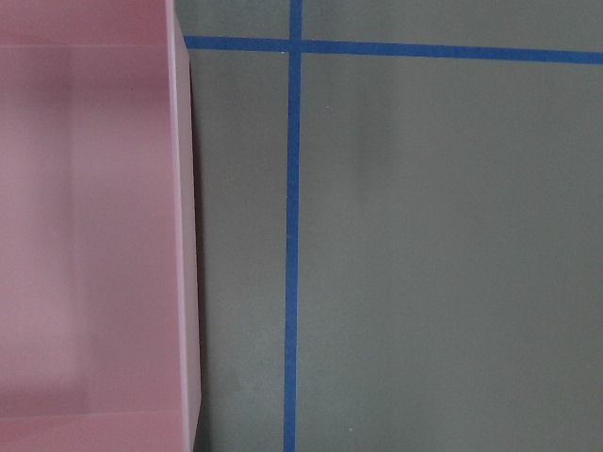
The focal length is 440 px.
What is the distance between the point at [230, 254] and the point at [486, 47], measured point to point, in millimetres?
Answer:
280 mm.
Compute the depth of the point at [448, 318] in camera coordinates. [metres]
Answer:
0.385 m.
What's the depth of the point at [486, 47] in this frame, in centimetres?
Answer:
37.1 cm.
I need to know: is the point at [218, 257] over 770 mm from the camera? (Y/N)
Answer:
N.
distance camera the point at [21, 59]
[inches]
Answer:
13.5 in.
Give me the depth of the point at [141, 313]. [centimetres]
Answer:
36.4 cm.
